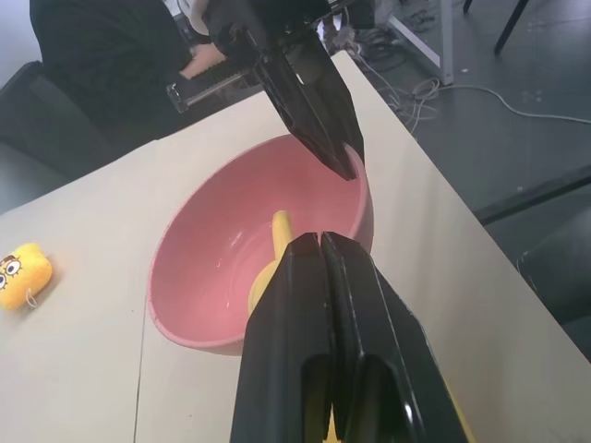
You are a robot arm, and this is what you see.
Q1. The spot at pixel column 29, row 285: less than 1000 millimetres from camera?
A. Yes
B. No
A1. A

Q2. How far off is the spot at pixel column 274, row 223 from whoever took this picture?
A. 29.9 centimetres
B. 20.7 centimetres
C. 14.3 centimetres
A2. B

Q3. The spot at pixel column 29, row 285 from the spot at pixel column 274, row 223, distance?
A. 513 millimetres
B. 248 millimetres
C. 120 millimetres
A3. A

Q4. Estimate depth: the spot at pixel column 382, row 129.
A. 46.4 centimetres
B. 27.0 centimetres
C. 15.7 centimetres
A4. A

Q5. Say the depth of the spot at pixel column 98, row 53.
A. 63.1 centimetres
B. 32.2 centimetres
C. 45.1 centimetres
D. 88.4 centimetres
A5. D

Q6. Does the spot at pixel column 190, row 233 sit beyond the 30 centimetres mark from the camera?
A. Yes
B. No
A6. B

